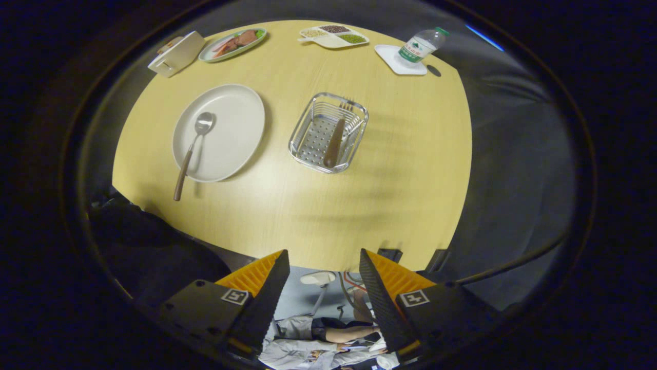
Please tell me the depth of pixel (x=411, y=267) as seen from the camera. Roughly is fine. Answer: 34 cm
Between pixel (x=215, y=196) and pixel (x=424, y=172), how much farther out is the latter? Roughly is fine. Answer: 6 cm
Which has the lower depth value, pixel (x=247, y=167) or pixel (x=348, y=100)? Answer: pixel (x=348, y=100)
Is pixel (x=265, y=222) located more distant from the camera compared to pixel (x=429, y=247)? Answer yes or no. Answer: no
